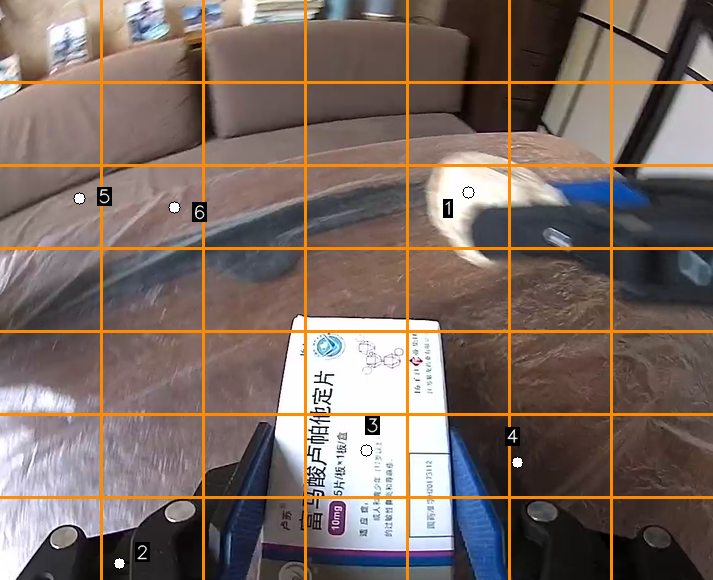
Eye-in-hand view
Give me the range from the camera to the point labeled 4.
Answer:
136 mm
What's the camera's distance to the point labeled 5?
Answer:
941 mm
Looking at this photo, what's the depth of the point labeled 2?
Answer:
58 mm
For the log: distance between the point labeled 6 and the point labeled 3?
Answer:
187 mm
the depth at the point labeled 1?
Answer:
143 mm
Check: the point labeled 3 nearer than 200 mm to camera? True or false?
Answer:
True
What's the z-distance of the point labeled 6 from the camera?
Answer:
222 mm
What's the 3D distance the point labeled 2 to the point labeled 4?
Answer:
136 mm
